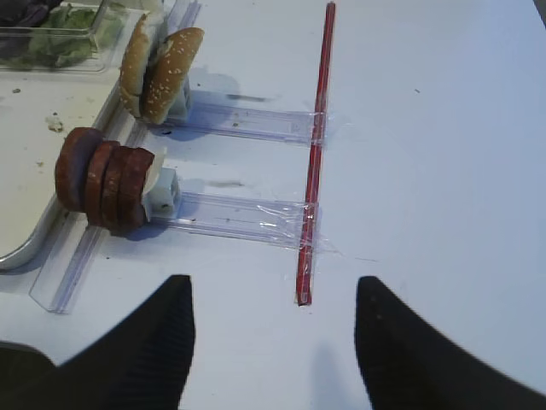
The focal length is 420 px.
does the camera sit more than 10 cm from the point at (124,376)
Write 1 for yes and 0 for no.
0

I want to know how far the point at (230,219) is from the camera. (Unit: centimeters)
33.7

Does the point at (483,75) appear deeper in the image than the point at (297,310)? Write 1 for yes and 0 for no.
1

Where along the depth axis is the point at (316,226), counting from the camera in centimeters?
33.6

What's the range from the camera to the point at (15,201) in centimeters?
33.7

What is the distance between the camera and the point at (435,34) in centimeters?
50.1

